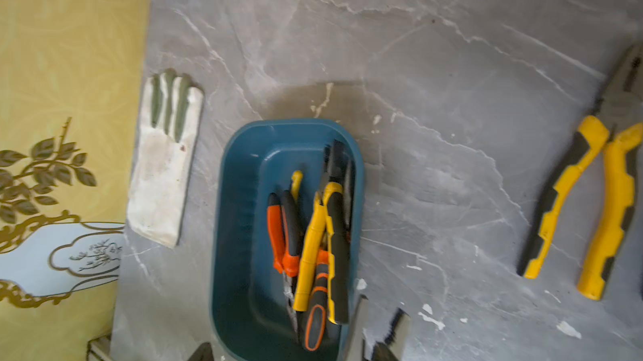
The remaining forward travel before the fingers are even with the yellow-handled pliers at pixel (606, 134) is 0.14 m.
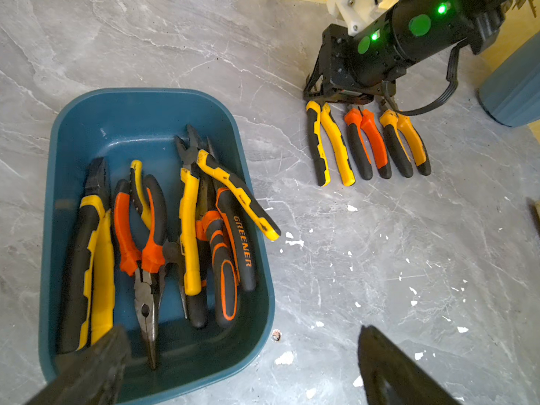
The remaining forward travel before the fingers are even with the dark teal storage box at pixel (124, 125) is 0.21 m.
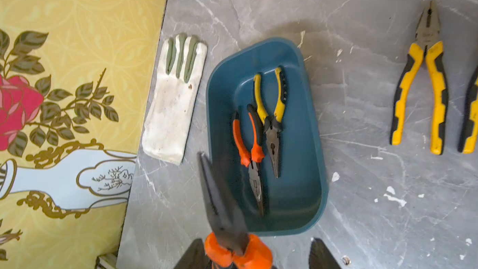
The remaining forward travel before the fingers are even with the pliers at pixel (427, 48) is 0.22 m.
